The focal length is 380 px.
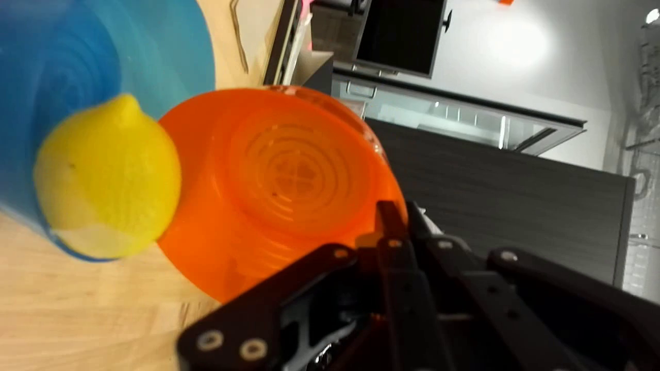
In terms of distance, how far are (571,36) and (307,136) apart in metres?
4.753

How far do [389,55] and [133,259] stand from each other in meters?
3.634

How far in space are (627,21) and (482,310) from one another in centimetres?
517.7

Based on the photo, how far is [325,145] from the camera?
18.2 centimetres

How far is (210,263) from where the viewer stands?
0.648ft

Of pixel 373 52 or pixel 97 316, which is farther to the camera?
pixel 373 52

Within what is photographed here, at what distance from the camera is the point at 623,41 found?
3874 millimetres

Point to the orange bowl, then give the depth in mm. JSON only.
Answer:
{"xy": [294, 175], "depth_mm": 193}

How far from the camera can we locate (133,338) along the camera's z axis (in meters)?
0.293

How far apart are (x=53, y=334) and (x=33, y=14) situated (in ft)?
0.531

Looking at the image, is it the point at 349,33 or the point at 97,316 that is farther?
the point at 349,33

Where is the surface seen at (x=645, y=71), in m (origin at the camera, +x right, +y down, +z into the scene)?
(3.129, -1.132, 3.765)

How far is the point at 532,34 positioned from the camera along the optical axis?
13.005ft

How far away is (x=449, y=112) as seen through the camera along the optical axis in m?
3.738

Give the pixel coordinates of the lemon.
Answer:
(111, 181)

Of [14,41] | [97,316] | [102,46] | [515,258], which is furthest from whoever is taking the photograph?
[97,316]

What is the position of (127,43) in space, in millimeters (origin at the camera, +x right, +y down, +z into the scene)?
(-107, -75, 200)

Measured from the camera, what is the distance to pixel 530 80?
12.662 feet

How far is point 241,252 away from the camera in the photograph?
20.3 cm
